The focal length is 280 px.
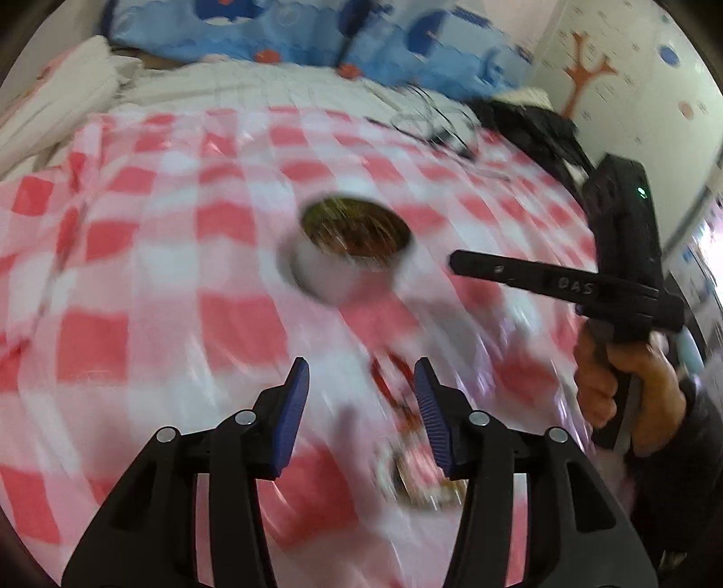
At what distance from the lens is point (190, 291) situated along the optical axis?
0.15 metres

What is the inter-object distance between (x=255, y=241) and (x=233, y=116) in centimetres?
29.8

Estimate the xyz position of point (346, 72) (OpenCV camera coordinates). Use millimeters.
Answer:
(-39, -682, 655)

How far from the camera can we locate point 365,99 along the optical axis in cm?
60.6

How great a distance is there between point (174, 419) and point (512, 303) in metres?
0.31

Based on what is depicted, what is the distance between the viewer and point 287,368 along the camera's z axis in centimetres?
15.9

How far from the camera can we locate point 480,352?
0.22m

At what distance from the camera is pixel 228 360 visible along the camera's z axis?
14.2 cm

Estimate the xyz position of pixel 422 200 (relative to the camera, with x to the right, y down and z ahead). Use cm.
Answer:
(8.5, -12.8, 35.7)

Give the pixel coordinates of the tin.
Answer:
(350, 253)

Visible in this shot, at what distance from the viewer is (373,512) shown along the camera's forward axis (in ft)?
0.40

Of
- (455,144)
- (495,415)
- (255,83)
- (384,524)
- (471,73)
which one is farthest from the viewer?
(471,73)

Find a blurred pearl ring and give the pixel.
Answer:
(420, 475)

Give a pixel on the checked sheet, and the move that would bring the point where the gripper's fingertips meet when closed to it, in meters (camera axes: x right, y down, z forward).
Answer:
(136, 281), offset (-0.155, -0.044, 0.017)

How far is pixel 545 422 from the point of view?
189 millimetres

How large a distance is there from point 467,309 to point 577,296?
13.3 cm

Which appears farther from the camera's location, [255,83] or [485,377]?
[255,83]

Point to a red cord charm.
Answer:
(391, 380)

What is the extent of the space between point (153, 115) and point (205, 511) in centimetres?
53.2

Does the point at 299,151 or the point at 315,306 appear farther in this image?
the point at 299,151

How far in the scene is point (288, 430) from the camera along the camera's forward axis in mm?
82
